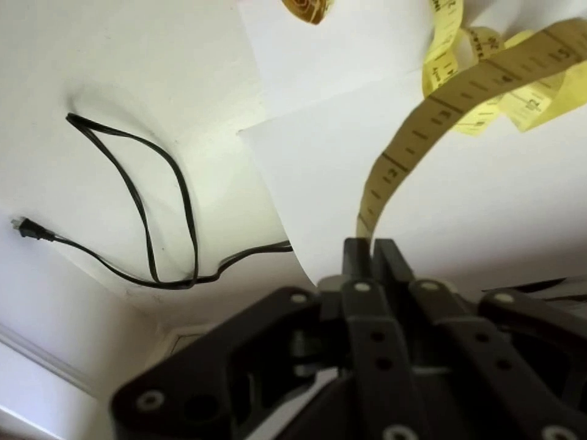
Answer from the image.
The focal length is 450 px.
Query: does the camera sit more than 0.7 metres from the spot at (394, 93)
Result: nope
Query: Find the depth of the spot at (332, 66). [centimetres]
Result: 30.3 centimetres
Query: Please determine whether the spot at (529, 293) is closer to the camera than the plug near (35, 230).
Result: yep
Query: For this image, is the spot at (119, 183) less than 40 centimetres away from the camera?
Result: nope
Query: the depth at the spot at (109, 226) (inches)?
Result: 22.0 inches
